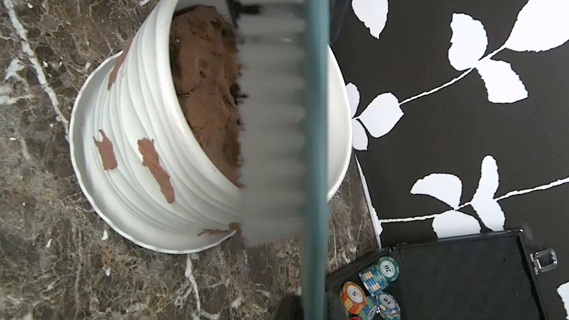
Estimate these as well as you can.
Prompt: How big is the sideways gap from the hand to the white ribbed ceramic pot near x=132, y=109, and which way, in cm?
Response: Just about 11.6 centimeters to the left.

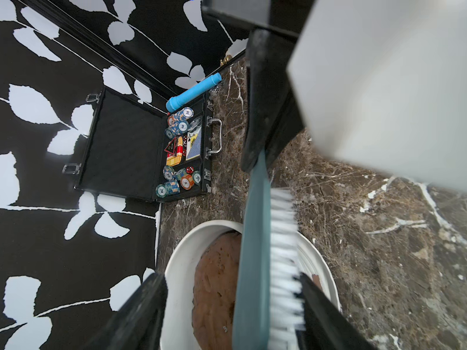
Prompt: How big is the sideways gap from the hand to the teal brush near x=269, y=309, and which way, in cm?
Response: Just about 1.4 centimeters to the right.

